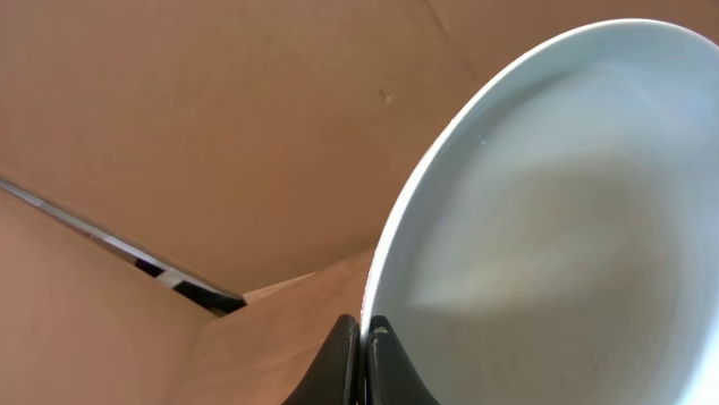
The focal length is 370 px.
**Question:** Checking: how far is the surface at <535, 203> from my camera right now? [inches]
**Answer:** 5.2 inches.

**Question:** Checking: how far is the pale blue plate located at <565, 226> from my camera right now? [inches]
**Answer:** 5.5 inches.

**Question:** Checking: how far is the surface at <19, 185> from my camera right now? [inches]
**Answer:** 27.8 inches.

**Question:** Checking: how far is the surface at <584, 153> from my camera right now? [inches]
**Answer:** 5.4 inches.

